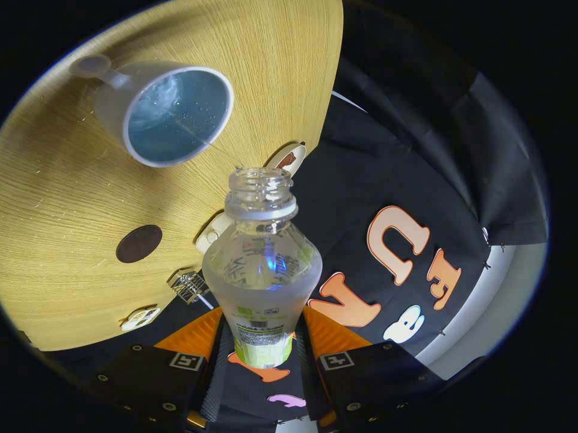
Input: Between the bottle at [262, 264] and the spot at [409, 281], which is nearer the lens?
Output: The bottle at [262, 264] is closest.
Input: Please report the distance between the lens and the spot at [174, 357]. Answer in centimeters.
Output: The spot at [174, 357] sits about 5.4cm away.
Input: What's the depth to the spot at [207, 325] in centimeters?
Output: I'd say 9.9cm.
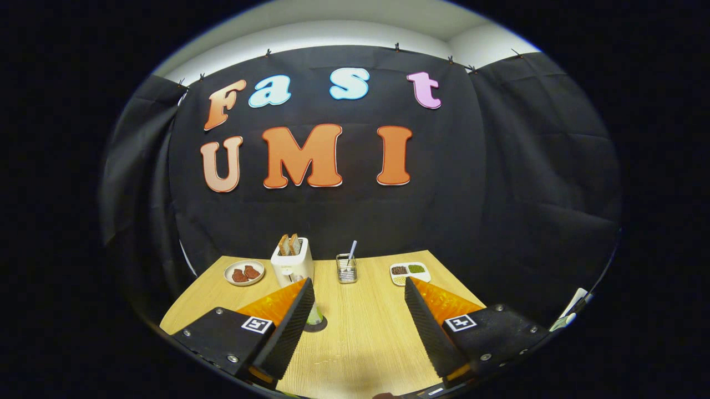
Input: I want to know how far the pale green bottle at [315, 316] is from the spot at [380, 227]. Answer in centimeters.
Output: Around 53.4cm, point to point.
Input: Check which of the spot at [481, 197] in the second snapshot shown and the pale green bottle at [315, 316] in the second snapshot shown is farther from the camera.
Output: The spot at [481, 197] in the second snapshot shown.
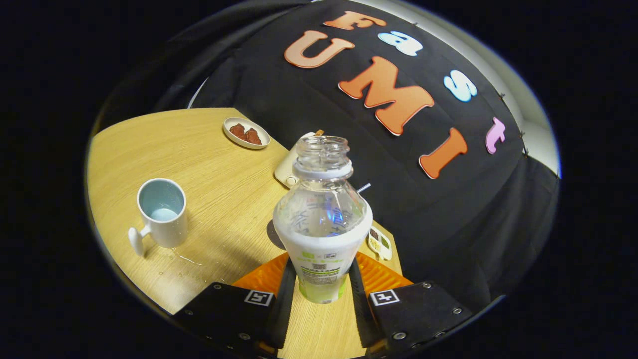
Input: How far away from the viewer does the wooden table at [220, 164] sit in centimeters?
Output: About 38.2cm.
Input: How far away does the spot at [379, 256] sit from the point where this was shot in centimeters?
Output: Looks like 54.5cm.
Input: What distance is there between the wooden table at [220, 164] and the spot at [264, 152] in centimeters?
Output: ~22.5cm
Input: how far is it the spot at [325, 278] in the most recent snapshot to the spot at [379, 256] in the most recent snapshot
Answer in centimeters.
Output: I'd say 54.0cm.
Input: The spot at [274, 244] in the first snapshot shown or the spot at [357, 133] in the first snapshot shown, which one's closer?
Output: The spot at [274, 244] in the first snapshot shown, by the look of it.
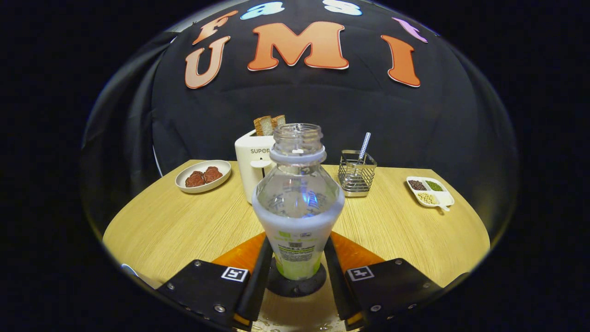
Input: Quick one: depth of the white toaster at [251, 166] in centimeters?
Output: The white toaster at [251, 166] sits about 24.8cm away.
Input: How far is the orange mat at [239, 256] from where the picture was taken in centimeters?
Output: About 9.2cm from the camera.
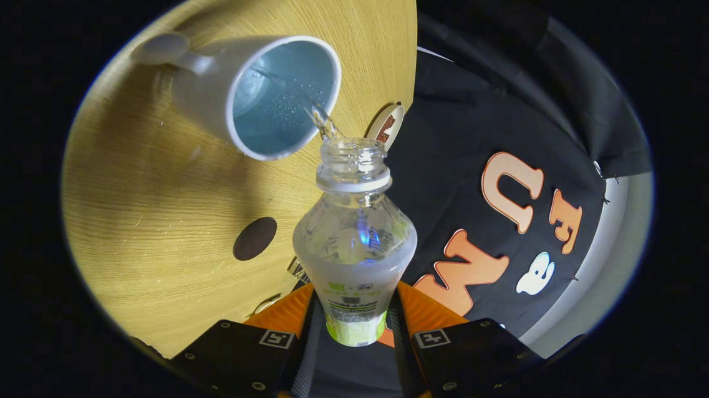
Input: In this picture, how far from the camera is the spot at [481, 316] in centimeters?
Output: It's about 58.6cm away.
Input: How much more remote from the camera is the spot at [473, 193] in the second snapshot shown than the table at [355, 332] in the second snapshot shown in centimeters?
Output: My estimate is 43.6cm.
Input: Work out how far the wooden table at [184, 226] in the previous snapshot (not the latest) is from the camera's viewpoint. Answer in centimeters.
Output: 22.8cm or so.
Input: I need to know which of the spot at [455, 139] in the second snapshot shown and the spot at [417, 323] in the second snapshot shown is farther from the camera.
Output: Probably the spot at [455, 139] in the second snapshot shown.
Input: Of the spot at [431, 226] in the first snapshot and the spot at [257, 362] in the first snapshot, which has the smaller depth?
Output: It's the spot at [257, 362] in the first snapshot.
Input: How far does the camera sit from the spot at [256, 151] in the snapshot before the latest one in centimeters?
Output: Somewhere near 23.7cm.
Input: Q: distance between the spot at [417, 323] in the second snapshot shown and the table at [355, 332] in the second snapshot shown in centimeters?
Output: That's roughly 41.1cm.
